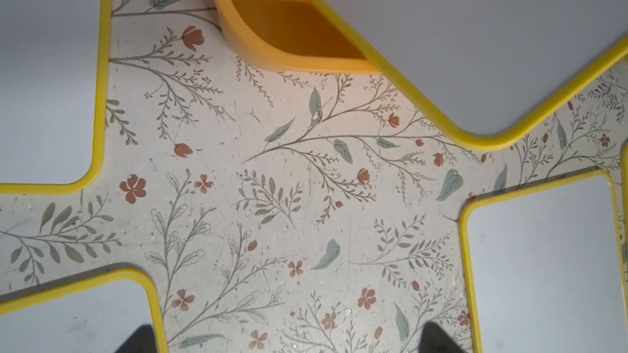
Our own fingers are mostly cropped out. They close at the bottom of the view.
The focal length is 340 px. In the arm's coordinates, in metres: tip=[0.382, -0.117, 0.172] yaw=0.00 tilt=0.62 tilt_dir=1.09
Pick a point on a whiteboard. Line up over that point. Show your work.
Whiteboard: at (539, 238)
Spot straight below the gripper: (216, 240)
Gap right in the image ≈ 0.317 m
Gap up in the image ≈ -0.016 m
Image right, in the arm's axes = (cos(yaw), sin(yaw)) = (cos(0.00), sin(0.00)) = (1.000, 0.000)
Image up, in the arm's axes = (-sin(yaw), cos(yaw)) = (0.000, 1.000)
Move = gap right × image right + gap up × image up = 0.317 × (1.000, 0.000) + (-0.016) × (0.000, 1.000) = (0.317, -0.016) m
New position = tip + move = (0.382, -0.117) + (0.317, -0.016) = (0.699, -0.133) m
Distance to move = √(0.317² + (-0.016)²) = 0.317 m
Already lined up (within 0.02 m)? 0.317 ≥ 0.02, so no
